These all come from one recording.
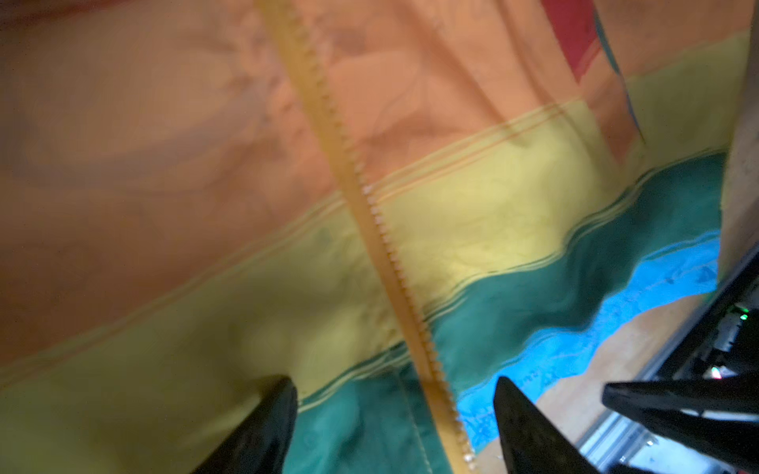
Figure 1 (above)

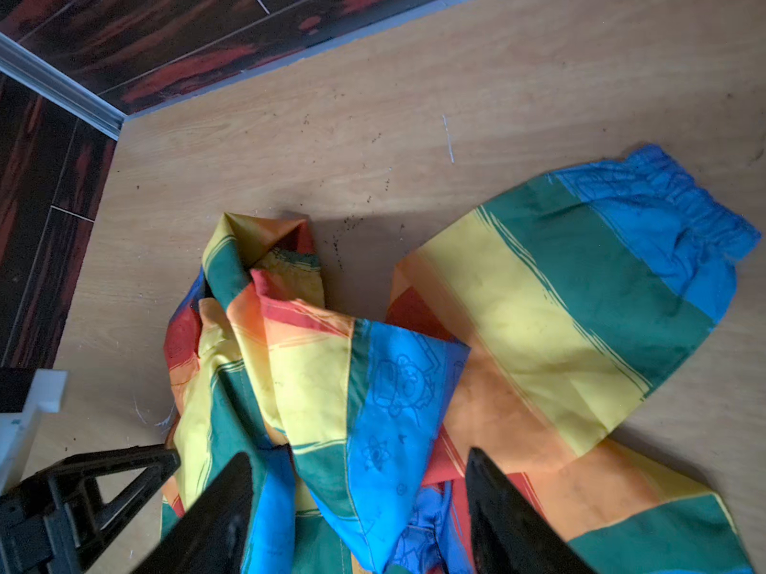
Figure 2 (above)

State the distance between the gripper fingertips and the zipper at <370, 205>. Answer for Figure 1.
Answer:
61 mm
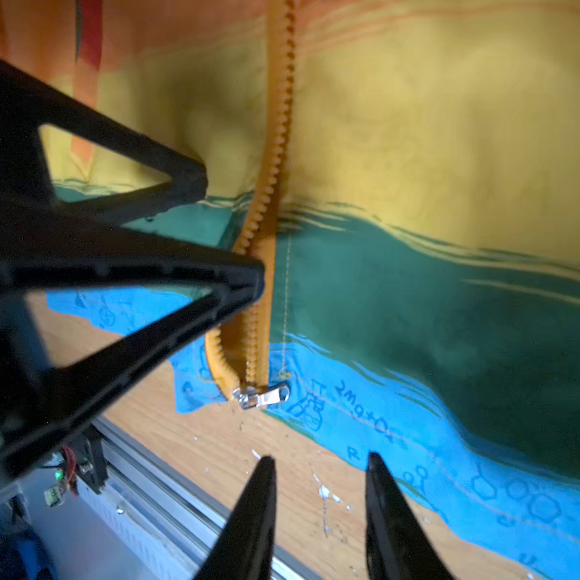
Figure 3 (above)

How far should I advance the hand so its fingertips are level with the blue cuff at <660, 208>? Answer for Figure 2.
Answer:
152 mm
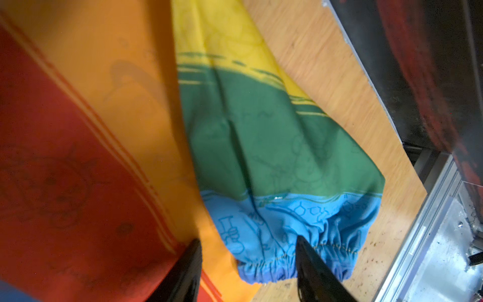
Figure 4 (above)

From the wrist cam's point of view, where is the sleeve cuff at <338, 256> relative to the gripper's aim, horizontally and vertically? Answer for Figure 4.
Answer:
Right 64 mm, then down 24 mm
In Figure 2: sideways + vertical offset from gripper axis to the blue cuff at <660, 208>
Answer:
Right 207 mm, then up 35 mm
